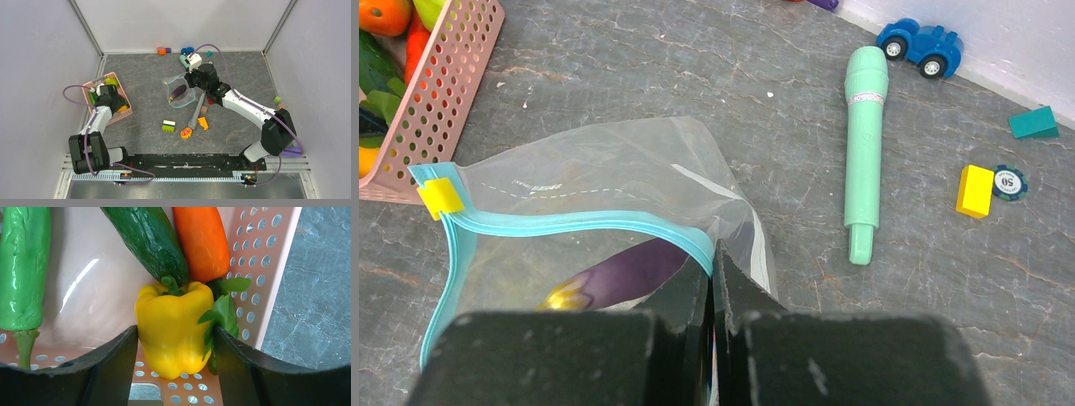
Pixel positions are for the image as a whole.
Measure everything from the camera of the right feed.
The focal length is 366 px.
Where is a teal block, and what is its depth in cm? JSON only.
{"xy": [1035, 121], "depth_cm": 38.7}
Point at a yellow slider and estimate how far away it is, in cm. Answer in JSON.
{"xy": [441, 196], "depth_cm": 13.7}
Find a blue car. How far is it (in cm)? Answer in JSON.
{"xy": [921, 45], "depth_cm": 41.5}
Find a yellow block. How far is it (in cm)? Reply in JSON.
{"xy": [976, 190], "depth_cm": 36.6}
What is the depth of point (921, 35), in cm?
41.5
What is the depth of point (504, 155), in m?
0.41
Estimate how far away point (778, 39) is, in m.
0.45
